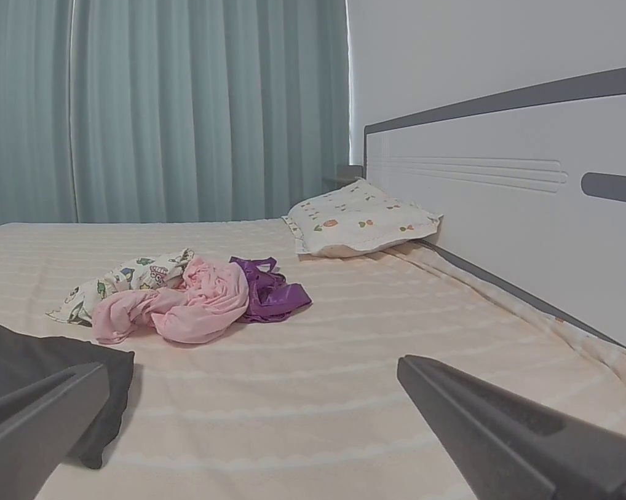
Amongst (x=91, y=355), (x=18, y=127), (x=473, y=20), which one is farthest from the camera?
(x=18, y=127)

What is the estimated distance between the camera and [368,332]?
1.922ft

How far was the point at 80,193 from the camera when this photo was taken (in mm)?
1598

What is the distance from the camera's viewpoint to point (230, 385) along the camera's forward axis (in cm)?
42.4

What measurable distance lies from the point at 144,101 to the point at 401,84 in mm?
1399

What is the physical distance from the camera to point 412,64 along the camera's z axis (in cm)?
105.7

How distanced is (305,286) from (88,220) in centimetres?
164.0

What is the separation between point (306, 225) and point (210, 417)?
834 millimetres

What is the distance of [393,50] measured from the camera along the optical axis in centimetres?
118.5

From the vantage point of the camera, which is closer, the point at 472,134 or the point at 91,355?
the point at 91,355

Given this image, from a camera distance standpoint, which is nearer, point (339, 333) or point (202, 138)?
point (339, 333)

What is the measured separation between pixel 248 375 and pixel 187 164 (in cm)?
156.0

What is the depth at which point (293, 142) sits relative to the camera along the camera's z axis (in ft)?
6.015

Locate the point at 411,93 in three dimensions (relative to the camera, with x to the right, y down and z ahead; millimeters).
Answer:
(386, -567, 1107)

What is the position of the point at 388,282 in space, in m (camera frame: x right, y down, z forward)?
(0.188, 0.083, 0.809)

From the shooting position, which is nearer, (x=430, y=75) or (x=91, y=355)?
(x=91, y=355)

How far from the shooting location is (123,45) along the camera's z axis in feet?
4.625

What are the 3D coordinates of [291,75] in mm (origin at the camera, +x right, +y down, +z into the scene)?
(-94, -1021, 1708)

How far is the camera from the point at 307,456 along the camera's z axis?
0.321m

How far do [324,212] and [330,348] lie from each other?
74.5cm

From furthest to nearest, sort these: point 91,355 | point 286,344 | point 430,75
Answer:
point 430,75 > point 286,344 > point 91,355

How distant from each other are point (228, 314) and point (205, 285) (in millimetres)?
94

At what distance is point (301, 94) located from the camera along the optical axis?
1755 millimetres
